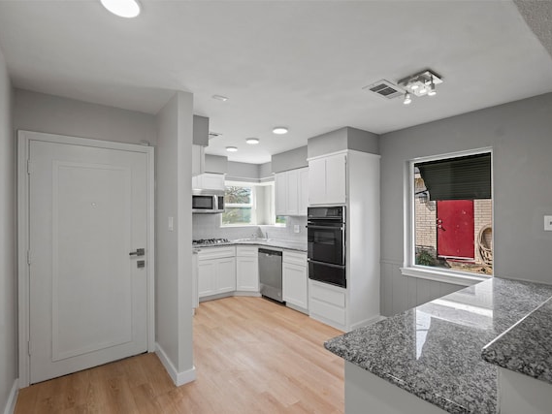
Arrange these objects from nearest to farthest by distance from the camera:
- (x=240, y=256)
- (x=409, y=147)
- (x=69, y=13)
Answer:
(x=69, y=13)
(x=409, y=147)
(x=240, y=256)

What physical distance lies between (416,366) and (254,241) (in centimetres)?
435

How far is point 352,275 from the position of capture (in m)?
3.53

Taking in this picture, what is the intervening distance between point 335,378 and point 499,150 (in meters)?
2.56

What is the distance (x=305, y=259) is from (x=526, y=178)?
252 cm

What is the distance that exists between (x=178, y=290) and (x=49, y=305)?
1092 mm

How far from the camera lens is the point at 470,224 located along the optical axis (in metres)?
3.24

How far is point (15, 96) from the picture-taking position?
2.34m

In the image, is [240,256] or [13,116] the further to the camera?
[240,256]

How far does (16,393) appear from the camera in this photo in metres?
2.18

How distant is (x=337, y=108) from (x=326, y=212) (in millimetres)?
1351

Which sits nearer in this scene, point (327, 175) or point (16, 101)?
point (16, 101)

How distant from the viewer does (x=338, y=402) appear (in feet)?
7.25

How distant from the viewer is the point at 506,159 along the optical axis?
2.80 meters

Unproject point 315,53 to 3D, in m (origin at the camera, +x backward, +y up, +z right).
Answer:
(-1.91, 0.98, 0.25)

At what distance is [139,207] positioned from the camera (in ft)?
9.32

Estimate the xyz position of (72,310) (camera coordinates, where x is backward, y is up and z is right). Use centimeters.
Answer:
(-253, -89, -176)

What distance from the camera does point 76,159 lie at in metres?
2.55

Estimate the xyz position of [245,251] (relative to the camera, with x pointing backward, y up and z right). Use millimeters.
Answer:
(-4919, -737, -503)

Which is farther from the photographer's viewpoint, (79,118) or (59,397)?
(79,118)

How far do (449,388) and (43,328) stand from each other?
2.89 meters

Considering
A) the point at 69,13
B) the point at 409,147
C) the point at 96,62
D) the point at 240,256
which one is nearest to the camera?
the point at 69,13

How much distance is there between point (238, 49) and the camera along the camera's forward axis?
72.7 inches
